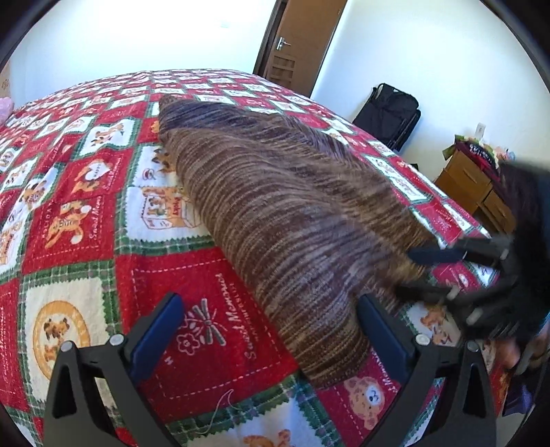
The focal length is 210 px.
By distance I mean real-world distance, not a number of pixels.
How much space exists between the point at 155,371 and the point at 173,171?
0.554ft

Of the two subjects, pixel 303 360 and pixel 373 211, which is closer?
pixel 303 360

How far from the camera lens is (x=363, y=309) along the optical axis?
9.7cm

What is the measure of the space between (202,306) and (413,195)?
375 mm

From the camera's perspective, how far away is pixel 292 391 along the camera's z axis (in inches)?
3.45

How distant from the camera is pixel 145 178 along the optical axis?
16.3 centimetres

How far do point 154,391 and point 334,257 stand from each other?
12.2 centimetres

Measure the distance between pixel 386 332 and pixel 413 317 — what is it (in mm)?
100

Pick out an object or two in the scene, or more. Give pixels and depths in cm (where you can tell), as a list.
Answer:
- patchwork bedspread (68,213)
- brown striped garment (285,220): 11.5 cm

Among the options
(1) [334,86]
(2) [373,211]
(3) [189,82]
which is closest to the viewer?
(2) [373,211]

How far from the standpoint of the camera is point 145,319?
7.7 centimetres

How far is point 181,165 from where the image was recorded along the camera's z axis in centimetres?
15.4

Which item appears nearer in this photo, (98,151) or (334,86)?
(98,151)

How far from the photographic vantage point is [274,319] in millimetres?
97

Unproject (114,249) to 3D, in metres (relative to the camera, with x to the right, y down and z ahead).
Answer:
(-0.102, 0.010, 0.111)

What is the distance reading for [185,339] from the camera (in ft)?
0.309

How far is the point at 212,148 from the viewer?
0.152 m

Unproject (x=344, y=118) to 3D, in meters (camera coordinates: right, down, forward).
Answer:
(0.864, -1.309, 2.010)
